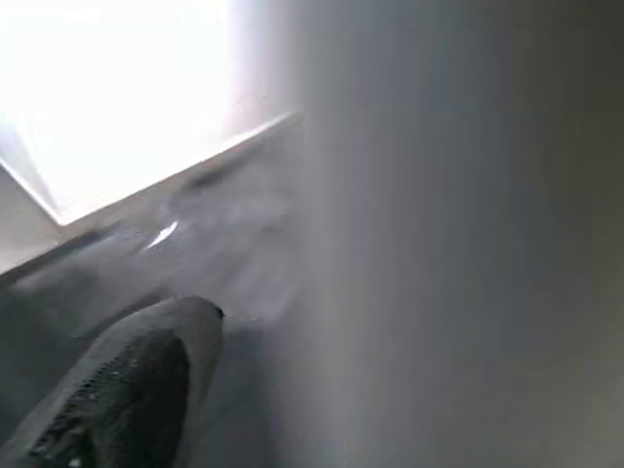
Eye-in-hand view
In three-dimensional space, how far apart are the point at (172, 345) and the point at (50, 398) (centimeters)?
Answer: approx. 1.8 cm
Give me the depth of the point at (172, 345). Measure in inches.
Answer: approx. 3.1 in
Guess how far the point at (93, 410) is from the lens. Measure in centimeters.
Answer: approx. 6.6 cm
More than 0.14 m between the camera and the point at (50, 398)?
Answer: no
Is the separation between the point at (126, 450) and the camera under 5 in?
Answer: yes
